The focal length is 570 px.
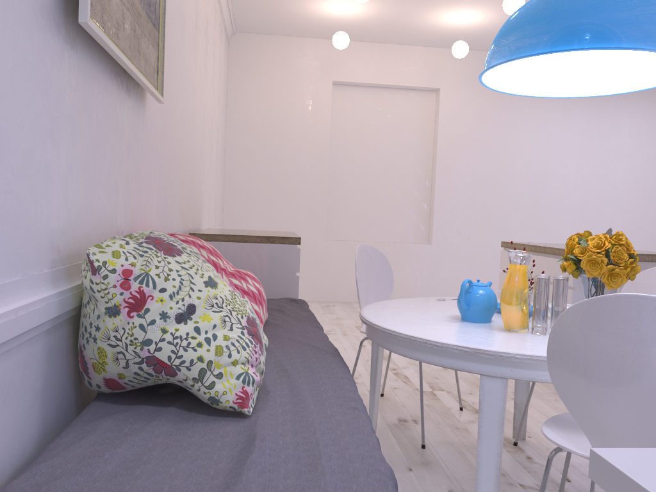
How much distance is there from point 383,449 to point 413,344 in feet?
2.88

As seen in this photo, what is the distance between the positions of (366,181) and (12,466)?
222 inches

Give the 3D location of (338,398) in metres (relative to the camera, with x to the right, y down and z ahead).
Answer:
(0.03, 0.42, 1.56)

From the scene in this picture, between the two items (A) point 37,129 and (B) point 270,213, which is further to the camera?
(B) point 270,213

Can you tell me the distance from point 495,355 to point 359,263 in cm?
131

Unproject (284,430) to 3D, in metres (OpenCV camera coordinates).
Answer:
(-0.10, 0.42, 1.30)

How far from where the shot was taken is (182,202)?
332 centimetres

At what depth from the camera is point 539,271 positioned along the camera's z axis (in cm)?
367

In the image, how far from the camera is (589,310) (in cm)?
128

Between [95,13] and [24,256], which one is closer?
[24,256]

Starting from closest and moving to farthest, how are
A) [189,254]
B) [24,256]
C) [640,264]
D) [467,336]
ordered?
[24,256] < [189,254] < [467,336] < [640,264]

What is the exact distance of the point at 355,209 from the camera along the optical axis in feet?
21.6

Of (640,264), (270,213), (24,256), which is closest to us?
(24,256)

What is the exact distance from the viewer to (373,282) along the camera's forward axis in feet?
9.66

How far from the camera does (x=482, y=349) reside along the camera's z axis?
5.15 feet

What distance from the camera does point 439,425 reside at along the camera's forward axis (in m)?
2.72

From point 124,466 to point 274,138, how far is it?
5.44 meters

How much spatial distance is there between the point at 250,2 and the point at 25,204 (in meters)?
4.69

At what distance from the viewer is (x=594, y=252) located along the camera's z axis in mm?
1781

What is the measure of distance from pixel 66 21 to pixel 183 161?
76.1 inches

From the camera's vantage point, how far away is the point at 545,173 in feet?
21.8

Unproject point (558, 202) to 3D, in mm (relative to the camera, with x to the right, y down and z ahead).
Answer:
(2716, -509, 6681)

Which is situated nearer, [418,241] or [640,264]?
[640,264]
